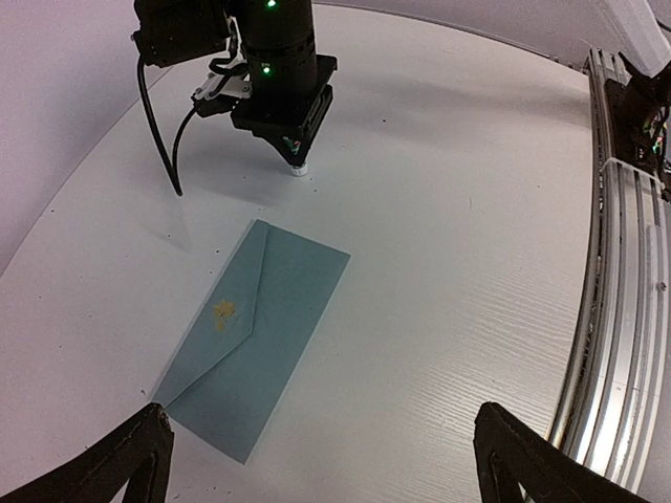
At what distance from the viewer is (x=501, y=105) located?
0.432 meters

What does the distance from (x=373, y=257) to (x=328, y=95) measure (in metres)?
0.159

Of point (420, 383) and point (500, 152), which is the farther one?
point (500, 152)

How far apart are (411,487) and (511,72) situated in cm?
56.9

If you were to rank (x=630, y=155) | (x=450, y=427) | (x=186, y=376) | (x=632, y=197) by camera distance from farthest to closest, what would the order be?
(x=630, y=155) > (x=632, y=197) > (x=186, y=376) > (x=450, y=427)

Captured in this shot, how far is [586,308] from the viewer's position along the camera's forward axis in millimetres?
292

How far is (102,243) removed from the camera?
39.4 centimetres

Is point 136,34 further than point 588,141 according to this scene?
No

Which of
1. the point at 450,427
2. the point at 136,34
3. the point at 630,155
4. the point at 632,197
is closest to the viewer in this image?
the point at 136,34

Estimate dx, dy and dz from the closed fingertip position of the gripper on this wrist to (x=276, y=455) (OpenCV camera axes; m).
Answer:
(-0.042, 0.127, 0.174)

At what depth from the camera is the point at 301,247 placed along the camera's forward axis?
35.8 cm

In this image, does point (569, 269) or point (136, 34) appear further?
point (569, 269)

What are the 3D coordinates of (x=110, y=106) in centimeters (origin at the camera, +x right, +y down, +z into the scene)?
(-37.6, -24.3, 51.4)

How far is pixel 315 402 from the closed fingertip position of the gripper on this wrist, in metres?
0.211

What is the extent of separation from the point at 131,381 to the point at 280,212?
0.241 m

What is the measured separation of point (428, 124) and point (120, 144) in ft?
1.498

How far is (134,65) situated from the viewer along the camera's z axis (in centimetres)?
52.2

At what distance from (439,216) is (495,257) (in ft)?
0.237

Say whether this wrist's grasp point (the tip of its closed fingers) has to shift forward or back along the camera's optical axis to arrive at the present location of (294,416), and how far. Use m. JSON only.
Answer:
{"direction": "forward", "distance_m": 0.189}

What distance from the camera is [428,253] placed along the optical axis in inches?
13.45

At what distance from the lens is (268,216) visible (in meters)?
0.383

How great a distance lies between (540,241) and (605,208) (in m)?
0.117

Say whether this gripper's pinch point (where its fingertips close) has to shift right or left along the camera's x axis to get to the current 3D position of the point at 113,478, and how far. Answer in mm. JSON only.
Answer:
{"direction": "left", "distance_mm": 48}

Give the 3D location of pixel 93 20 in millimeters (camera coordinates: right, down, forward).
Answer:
(-370, -360, 407)

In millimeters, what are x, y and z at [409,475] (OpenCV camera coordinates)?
(69, 190, 248)

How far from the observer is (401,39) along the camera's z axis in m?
0.527

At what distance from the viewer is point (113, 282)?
14.39 inches
